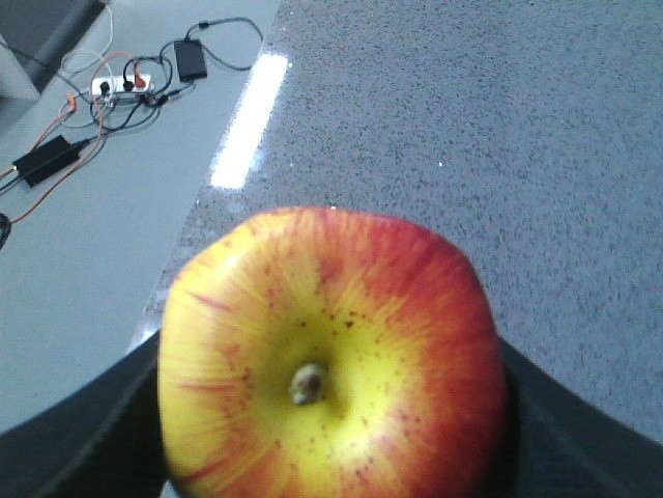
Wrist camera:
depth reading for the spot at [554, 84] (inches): 20.9
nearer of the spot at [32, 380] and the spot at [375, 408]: spot at [375, 408]
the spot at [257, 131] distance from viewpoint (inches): 20.3
